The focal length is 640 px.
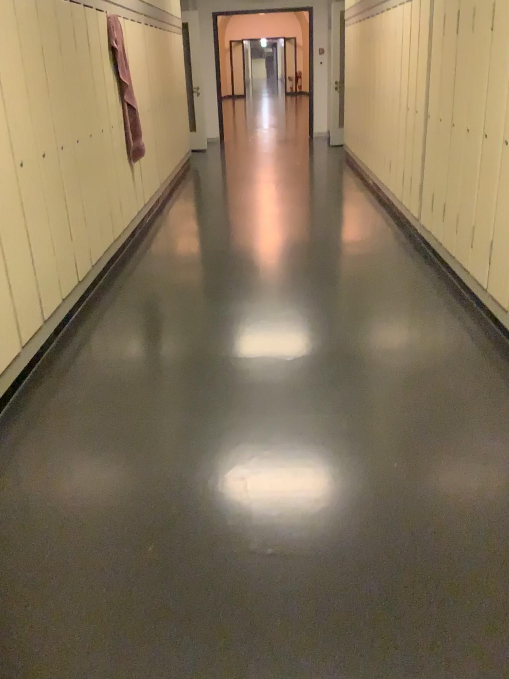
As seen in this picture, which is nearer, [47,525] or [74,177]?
[47,525]

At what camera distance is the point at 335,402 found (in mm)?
2785

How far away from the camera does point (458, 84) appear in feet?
12.4

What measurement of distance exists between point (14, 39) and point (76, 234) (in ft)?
4.09

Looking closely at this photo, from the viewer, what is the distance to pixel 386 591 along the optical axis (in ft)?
5.88

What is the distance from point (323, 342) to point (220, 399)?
0.76 meters

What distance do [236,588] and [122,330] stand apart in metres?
2.06

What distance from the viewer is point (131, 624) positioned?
173 cm

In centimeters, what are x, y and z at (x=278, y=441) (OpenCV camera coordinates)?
(9, 40, 253)

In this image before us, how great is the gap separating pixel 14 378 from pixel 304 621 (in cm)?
190

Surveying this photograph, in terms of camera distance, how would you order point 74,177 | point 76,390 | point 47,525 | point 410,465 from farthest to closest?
point 74,177, point 76,390, point 410,465, point 47,525

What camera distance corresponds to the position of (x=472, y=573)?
1.84 metres

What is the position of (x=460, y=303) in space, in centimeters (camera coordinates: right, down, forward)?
(123, -22, 381)

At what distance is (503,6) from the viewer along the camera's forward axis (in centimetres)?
307

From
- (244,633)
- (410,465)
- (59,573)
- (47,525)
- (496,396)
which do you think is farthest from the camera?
(496,396)

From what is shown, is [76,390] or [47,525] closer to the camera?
[47,525]

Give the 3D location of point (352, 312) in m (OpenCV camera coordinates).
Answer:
(0.57, -0.16, 3.73)

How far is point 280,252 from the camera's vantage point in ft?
16.1

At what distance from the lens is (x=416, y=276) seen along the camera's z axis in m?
4.28

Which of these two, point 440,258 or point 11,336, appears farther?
point 440,258

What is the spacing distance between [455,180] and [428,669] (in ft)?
9.92

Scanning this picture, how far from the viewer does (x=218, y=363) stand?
3.18 m

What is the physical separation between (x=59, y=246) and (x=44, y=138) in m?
0.58
